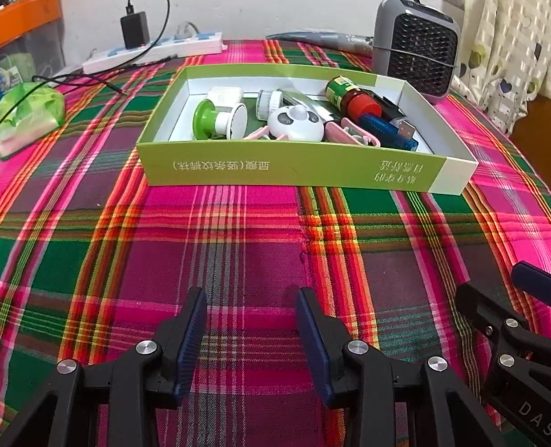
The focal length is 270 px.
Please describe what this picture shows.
A black robotic gripper is positioned above a colorful plaid cloth, facing an open green and white box filled with assorted small items.
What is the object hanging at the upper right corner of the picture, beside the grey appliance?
It is a light-colored curtain with a printed pattern.
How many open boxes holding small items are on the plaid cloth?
One box
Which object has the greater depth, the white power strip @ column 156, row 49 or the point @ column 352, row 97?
The white power strip.
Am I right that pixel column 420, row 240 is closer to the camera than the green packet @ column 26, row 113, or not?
Yes.
